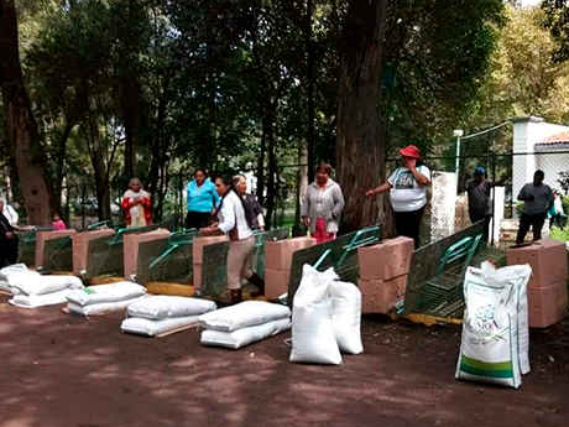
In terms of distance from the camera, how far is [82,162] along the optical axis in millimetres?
29816

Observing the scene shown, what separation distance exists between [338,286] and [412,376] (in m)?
1.02

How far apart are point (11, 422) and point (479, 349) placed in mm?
3310

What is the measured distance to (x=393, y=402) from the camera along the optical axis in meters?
4.62

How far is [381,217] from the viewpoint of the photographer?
29.5ft

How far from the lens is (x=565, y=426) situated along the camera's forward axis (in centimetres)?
404

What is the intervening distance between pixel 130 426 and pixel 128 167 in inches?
545

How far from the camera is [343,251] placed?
7.48m

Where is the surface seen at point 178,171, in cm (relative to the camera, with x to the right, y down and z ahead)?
(-276, -110, 1714)

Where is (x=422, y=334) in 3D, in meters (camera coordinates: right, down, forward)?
(1.35, 1.18, 6.29)

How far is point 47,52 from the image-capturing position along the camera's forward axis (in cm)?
1652

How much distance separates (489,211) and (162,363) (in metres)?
7.41

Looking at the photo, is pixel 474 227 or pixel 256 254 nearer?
pixel 474 227

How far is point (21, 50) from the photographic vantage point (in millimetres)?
21521

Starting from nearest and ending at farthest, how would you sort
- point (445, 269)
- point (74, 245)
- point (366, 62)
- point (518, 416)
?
point (518, 416), point (445, 269), point (366, 62), point (74, 245)

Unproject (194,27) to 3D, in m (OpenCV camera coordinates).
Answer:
(-1.82, -3.77, 13.36)

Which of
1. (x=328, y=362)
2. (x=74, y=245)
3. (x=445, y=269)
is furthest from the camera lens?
(x=74, y=245)

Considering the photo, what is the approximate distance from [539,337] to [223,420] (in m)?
3.02

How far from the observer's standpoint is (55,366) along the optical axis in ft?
19.2

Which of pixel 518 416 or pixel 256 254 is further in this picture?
pixel 256 254

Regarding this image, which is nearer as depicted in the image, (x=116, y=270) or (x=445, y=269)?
(x=445, y=269)

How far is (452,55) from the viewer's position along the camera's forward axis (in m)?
14.4

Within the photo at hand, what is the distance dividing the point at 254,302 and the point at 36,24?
1727 cm
